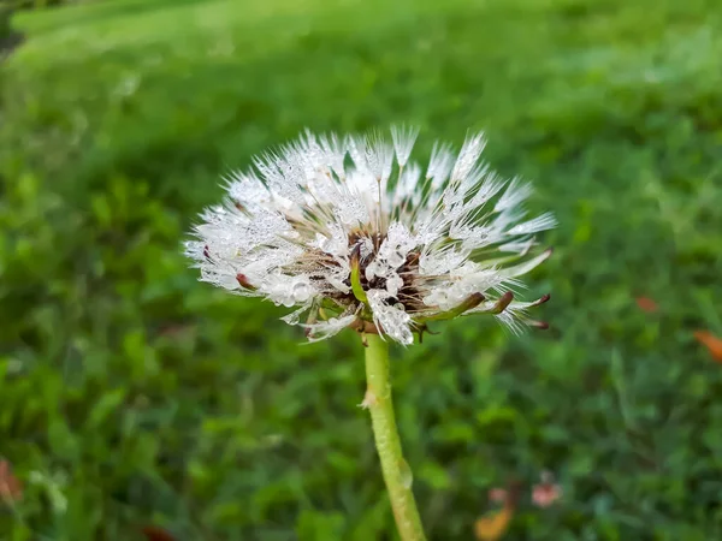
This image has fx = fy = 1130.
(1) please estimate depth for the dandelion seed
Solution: About 12.2 cm.
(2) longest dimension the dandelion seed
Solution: About 3.7 cm.
